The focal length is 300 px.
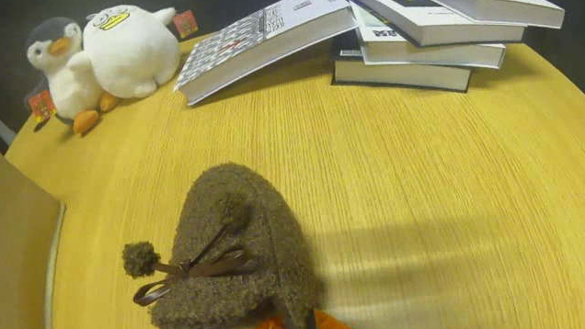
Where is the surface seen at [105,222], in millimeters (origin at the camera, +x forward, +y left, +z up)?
(296, 218, -71)

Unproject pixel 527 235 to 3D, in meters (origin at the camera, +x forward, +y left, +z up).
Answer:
(0.187, -0.195, -0.061)

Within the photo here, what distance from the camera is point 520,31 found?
9.39 inches

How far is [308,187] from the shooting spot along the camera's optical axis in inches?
10.56

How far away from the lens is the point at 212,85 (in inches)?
14.32

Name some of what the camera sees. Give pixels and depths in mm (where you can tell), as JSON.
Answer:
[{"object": "wooden table", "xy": [459, 221], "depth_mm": 213}, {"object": "white duck", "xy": [132, 49], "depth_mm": 388}, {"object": "leaning book", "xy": [266, 39], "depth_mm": 324}, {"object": "penguin", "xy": [64, 76], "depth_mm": 369}, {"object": "brown fuzzy shoe", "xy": [243, 249]}]

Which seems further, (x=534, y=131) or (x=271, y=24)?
(x=271, y=24)

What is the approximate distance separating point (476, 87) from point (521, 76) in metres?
0.098

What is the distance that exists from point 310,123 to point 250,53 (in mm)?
124

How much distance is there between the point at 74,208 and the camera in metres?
0.325

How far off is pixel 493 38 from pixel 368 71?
0.158 m

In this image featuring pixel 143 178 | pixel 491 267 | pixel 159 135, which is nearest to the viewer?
pixel 491 267

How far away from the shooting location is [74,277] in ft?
0.828

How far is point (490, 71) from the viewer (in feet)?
1.055

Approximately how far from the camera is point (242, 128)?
33.6 centimetres

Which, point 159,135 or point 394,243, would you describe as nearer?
point 394,243

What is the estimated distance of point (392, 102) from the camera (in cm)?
31.1

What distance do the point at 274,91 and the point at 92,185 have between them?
281 mm
